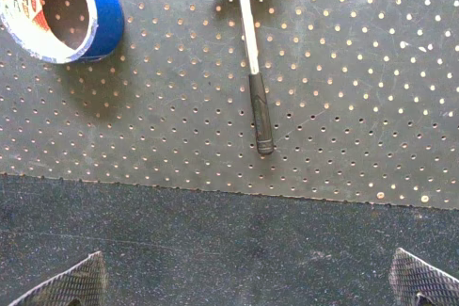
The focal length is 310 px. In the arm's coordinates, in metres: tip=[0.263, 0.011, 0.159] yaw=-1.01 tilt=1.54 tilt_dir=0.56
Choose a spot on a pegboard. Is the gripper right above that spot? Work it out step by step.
Pegboard: pixel (405, 69)
Where the gripper would land: below the picture
Gap right in the picture ≈ 0.148 m
Gap up in the picture ≈ 0.232 m
Picture right, in the arm's axes = (cos(yaw), sin(yaw)) = (cos(-1.01), sin(-1.01)) = (0.532, -0.847)
Picture up, in the arm's axes = (-sin(yaw), cos(yaw)) = (0.847, 0.532)
Move = gap right · picture right + gap up · picture up = 0.148 · (0.532, -0.847) + 0.232 · (0.847, 0.532) = (0.275, -0.002) m
Goal = tip + move = (0.263, 0.011) + (0.275, -0.002) = (0.538, 0.009) m
Length of the move = √(0.275² + (-0.002)²) = 0.275 m
Lined up (within 0.02 m)? 0.275 ≥ 0.02, so no
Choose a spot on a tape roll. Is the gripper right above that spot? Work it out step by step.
Tape roll: pixel (63, 21)
Where the gripper would land: below the picture
Gap right in the picture ≈ -0.196 m
Gap up in the picture ≈ 0.267 m
Picture right, in the arm's axes = (cos(yaw), sin(yaw)) = (cos(-1.01), sin(-1.01)) = (0.532, -0.847)
Picture up, in the arm's axes = (-sin(yaw), cos(yaw)) = (0.847, 0.532)
Move = gap right · picture right + gap up · picture up = -0.196 · (0.532, -0.847) + 0.267 · (0.847, 0.532) = (0.122, 0.308) m
Goal = tip + move = (0.263, 0.011) + (0.122, 0.308) = (0.385, 0.319) m
Length of the move = √(0.122² + 0.308²) = 0.331 m
Lined up (within 0.02 m)? 0.331 ≥ 0.02, so no
